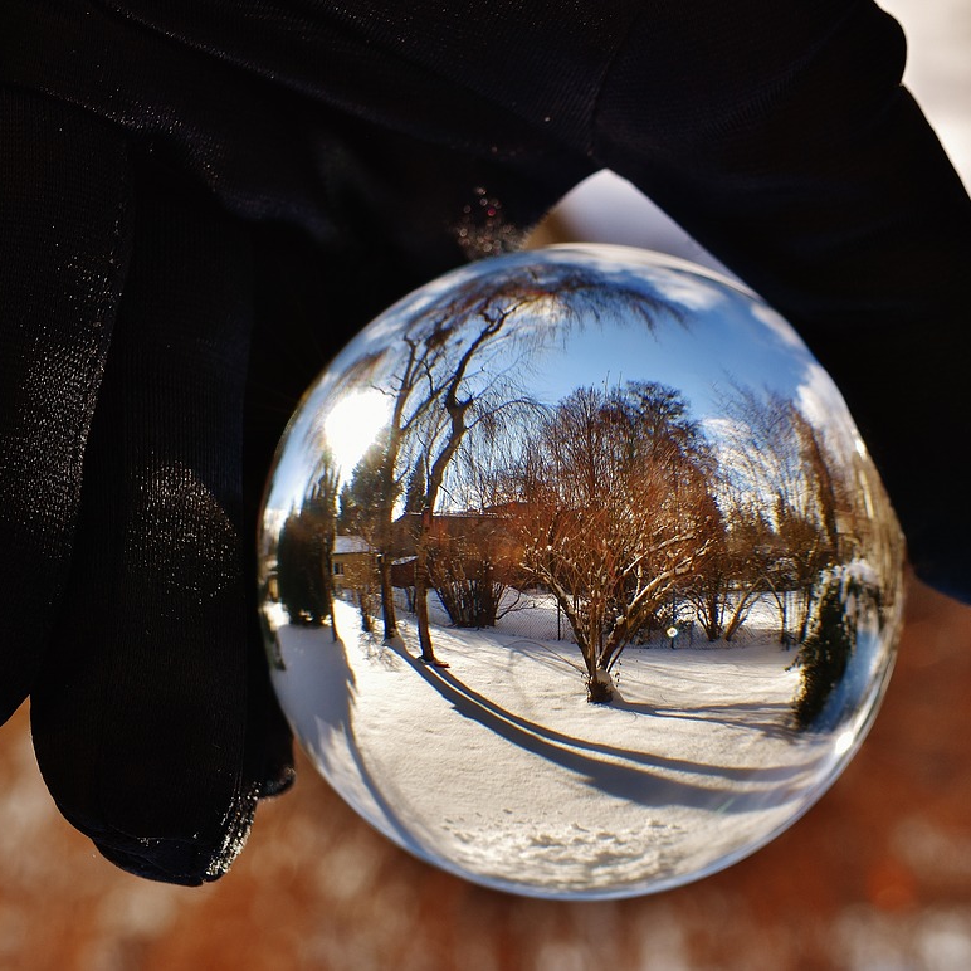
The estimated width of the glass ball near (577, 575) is 8.0 cm.
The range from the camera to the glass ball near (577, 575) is 23.6 cm.
